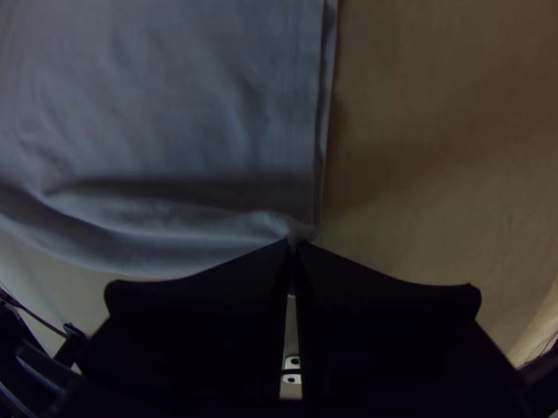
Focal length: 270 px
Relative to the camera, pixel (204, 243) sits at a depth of 14.9 centimetres.
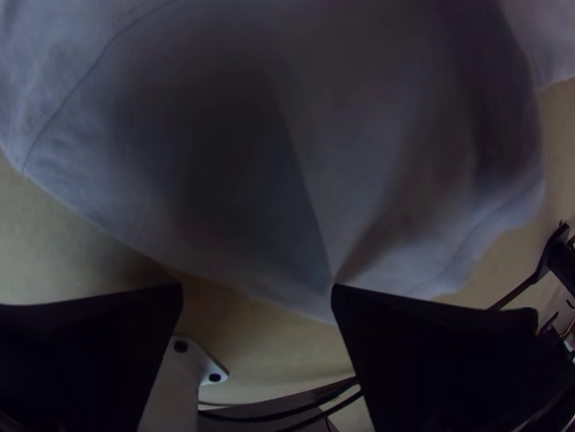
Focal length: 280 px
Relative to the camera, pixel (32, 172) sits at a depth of 7.3 centimetres.
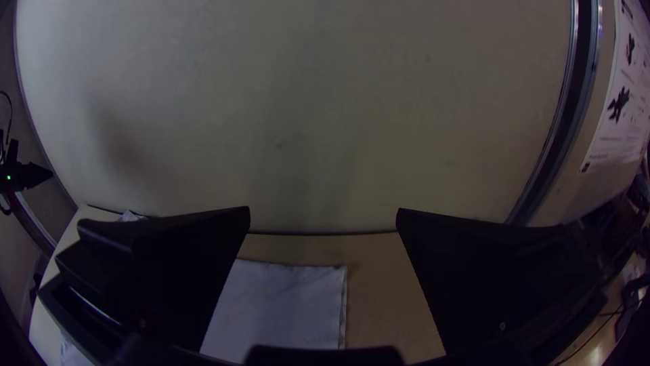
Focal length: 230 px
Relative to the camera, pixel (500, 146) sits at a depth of 30.7 centimetres.
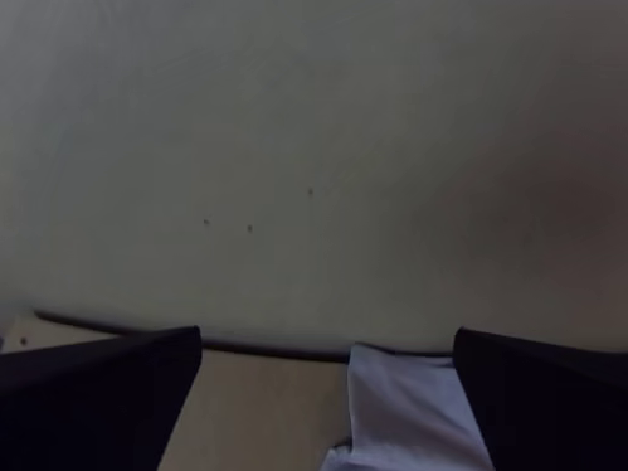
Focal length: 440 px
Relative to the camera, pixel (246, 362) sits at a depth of 36.8 centimetres.
